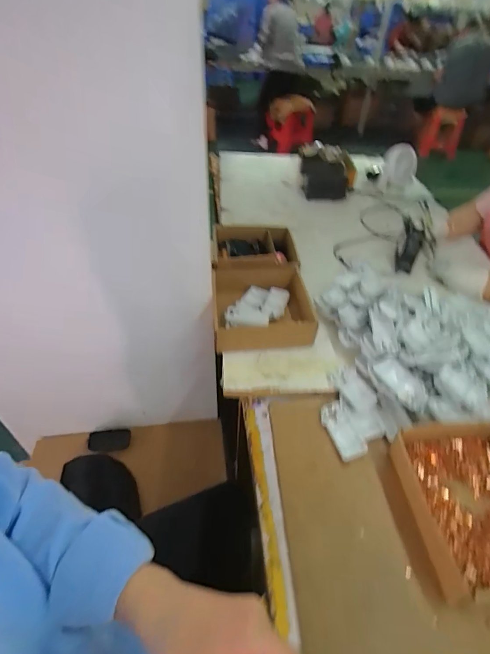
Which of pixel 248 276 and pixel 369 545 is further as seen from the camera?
pixel 248 276

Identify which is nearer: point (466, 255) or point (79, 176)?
point (79, 176)

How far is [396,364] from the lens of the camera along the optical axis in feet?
2.022

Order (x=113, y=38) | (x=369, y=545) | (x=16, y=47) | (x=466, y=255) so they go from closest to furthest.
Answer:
(x=113, y=38) < (x=16, y=47) < (x=369, y=545) < (x=466, y=255)

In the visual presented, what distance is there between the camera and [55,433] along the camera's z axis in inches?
38.34

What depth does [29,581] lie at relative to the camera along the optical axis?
321mm

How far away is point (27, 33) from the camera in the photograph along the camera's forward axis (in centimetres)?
23.7

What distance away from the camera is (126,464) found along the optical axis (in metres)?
0.930

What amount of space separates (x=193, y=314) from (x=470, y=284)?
667 millimetres

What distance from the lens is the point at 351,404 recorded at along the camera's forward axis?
2.065 feet

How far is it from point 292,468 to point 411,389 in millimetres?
241

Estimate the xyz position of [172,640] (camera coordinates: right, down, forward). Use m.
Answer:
(-0.054, 0.241, 0.289)

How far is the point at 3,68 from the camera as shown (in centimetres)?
27.9

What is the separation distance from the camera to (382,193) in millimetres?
1245

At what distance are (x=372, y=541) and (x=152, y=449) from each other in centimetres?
61.9

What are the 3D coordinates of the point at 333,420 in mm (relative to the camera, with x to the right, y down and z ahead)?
(158, 160, 615)

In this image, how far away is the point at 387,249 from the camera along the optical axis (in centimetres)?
102.1

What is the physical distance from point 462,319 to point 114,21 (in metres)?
0.780

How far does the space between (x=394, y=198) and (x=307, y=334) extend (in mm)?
876

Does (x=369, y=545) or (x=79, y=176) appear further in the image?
(x=369, y=545)

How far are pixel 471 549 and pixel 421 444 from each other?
14.4 cm

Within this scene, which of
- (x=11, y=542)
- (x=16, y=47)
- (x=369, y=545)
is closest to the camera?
(x=16, y=47)

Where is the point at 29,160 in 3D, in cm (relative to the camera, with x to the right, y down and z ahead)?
(-22.9, -17.9, 38.2)
